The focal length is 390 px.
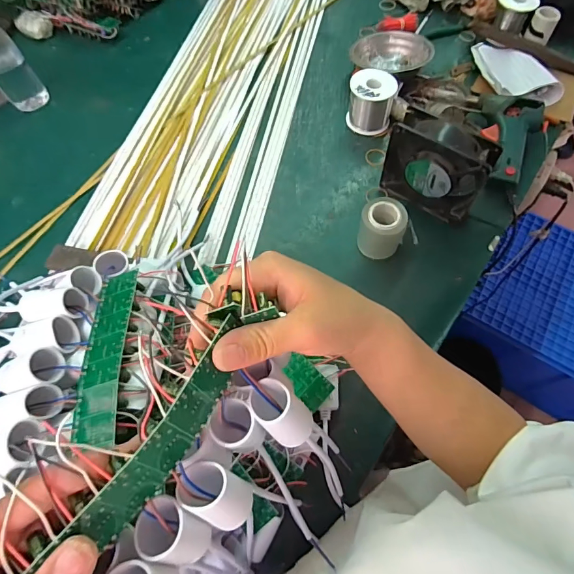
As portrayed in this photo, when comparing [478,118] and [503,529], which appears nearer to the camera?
[503,529]

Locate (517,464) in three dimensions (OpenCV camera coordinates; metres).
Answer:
(0.171, 0.129, 0.289)

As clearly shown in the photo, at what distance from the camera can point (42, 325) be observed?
0.320 m

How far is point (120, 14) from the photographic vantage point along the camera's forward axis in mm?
693

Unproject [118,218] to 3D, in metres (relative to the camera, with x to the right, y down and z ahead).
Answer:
(-0.221, -0.095, 0.525)

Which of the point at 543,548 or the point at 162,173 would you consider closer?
the point at 543,548

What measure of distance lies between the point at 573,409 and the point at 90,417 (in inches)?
45.66

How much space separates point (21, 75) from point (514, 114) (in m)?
0.726

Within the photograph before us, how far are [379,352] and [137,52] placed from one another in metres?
0.681

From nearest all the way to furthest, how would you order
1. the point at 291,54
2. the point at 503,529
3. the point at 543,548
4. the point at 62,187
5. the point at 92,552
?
1. the point at 92,552
2. the point at 543,548
3. the point at 503,529
4. the point at 62,187
5. the point at 291,54

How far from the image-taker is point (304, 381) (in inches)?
15.59

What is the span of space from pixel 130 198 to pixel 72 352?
0.887 feet

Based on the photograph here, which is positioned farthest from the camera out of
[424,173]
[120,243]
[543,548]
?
[120,243]

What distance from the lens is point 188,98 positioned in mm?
602

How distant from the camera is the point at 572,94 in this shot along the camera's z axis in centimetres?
58.4

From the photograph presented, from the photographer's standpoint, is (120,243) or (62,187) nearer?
(120,243)

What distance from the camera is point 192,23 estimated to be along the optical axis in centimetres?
69.5

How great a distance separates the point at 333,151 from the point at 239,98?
0.590ft

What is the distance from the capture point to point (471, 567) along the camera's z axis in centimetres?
20.3

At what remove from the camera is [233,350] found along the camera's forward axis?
0.217 m

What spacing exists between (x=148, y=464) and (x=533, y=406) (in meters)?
1.248

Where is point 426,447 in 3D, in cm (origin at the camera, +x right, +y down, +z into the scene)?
(12.2, 13.6, 34.1)

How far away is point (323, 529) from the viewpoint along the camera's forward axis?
14.97 inches
